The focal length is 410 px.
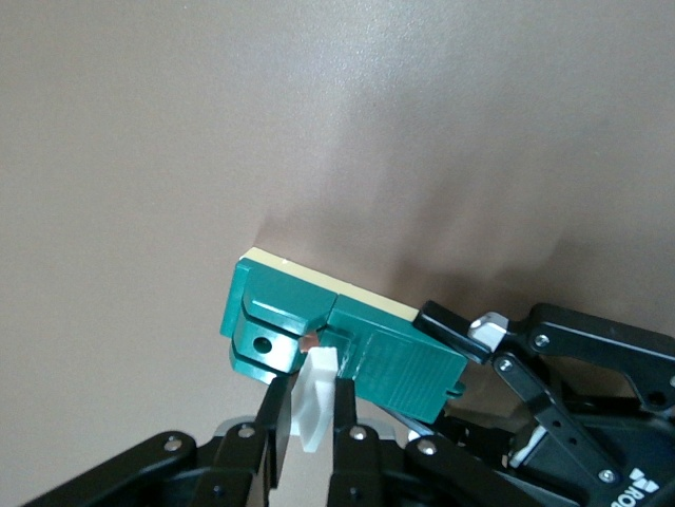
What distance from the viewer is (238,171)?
20.6cm

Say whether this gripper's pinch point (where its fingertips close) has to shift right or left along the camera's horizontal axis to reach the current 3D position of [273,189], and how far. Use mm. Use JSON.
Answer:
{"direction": "left", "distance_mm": 23}

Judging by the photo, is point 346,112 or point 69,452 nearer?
point 346,112

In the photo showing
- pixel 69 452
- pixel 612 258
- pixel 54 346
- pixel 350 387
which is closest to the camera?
pixel 350 387

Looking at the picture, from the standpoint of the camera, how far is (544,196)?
0.599 feet

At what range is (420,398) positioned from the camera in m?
0.197

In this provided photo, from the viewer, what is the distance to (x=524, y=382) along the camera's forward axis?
176 millimetres

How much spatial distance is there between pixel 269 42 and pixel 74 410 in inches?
10.95

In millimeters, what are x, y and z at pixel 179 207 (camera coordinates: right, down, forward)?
(-86, -26, 219)

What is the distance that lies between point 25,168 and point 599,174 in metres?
0.297

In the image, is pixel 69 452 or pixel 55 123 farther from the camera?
pixel 69 452

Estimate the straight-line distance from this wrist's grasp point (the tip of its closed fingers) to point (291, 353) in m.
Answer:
0.026

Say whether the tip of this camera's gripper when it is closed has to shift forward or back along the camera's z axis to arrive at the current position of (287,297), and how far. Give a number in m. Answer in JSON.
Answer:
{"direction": "forward", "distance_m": 0.022}

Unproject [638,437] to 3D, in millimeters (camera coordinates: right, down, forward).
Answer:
(123, 75, 167)

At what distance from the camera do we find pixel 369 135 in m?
0.188

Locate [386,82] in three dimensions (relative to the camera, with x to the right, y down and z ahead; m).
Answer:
(0.020, -0.076, 0.180)

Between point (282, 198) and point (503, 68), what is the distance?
4.54 inches

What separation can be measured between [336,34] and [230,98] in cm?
5.8

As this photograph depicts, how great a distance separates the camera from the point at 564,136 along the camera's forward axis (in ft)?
0.568

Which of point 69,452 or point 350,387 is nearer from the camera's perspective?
point 350,387

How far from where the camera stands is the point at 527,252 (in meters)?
0.192

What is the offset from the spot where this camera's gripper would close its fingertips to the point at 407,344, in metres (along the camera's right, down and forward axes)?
(0.042, -0.018, 0.025)

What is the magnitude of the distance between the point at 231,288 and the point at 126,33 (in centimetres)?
13.3

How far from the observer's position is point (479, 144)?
0.592 ft

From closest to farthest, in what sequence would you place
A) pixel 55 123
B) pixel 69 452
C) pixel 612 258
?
pixel 612 258 → pixel 55 123 → pixel 69 452

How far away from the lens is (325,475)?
262 mm

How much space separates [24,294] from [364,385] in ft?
0.745
